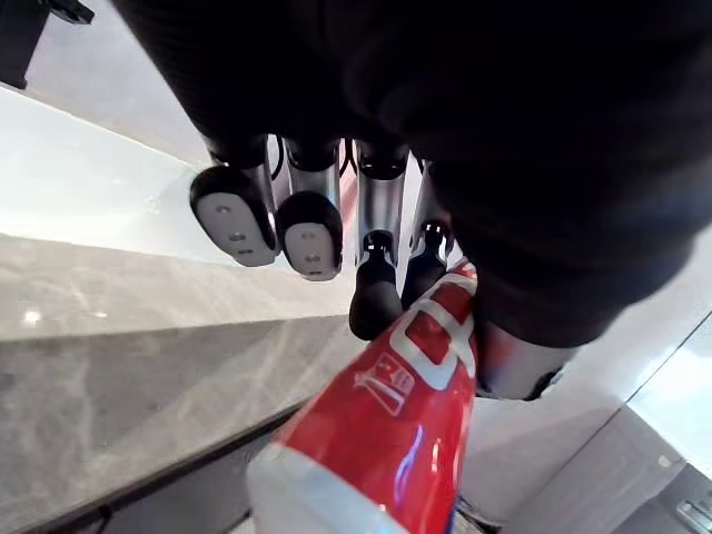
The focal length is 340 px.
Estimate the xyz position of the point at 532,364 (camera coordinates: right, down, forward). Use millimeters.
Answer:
(41, 21, 84)

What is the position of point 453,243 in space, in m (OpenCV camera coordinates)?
(0.032, -0.013, 0.123)

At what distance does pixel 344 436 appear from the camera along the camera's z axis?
0.06 m

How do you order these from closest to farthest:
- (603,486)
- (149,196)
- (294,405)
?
(294,405)
(149,196)
(603,486)

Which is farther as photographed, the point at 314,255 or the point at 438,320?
the point at 314,255

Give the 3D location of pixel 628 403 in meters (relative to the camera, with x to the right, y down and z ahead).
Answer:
(0.853, 0.400, 1.096)

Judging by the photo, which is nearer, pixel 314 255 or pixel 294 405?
pixel 314 255

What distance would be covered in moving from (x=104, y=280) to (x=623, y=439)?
4.563 feet

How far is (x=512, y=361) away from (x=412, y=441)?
3.8cm

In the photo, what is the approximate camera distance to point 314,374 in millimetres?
388

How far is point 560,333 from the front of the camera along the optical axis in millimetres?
71

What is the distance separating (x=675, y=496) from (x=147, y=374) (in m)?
1.23

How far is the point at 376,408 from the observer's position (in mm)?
65

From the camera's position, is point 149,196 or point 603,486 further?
point 603,486

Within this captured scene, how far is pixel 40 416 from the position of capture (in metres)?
0.14

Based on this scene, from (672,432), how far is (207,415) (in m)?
1.31

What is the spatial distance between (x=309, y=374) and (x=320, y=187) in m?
0.30

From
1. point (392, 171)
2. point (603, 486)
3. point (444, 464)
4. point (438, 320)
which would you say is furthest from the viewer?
point (603, 486)

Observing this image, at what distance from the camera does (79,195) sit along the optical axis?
41.8 centimetres

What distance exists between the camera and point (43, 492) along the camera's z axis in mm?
165

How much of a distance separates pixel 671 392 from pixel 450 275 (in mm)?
1282

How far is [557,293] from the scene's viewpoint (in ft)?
0.20

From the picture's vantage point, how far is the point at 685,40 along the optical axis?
0.04m
